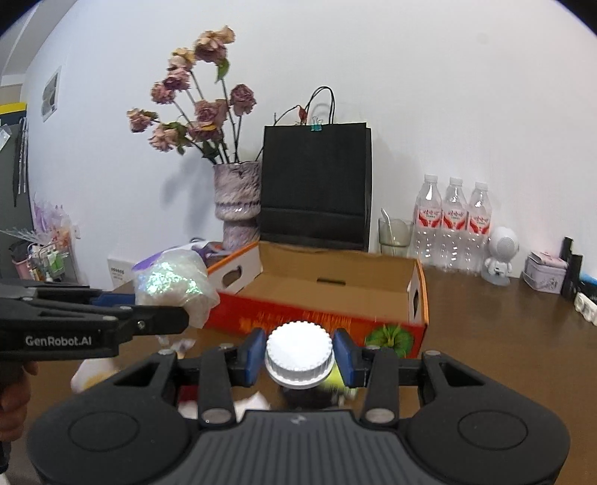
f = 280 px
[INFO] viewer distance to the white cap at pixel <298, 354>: 12 centimetres
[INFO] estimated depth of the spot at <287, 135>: 58 centimetres
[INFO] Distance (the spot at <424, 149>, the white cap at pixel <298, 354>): 63 centimetres
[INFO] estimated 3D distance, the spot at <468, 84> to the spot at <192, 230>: 95 centimetres
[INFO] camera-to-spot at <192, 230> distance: 91 centimetres
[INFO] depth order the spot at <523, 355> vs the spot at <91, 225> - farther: the spot at <91, 225>
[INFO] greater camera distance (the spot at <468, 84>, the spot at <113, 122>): the spot at <113, 122>
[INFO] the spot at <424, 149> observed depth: 57 centimetres
